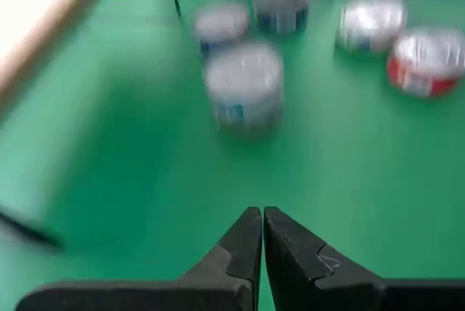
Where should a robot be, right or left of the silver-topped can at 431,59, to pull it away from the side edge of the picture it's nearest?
left
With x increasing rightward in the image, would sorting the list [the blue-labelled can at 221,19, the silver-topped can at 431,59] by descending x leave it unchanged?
no
